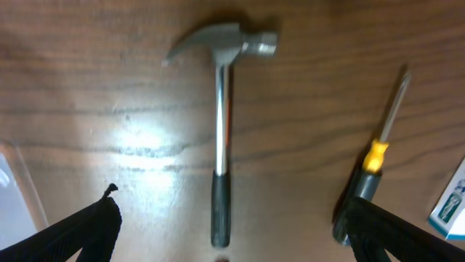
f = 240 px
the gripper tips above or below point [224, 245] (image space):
above
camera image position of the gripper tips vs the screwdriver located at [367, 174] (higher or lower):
lower
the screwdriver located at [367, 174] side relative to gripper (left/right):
right
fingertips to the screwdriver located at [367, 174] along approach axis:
0.076 meters
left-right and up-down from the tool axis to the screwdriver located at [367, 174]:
0.103 meters right; 0.033 meters down
